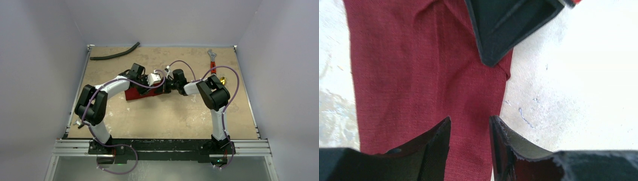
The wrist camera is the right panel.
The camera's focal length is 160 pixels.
[request] From the jaws, how far left or right is the napkin located at (x=413, y=75)? Give it in centimetres. Count right as positive.
[reply] -6.5
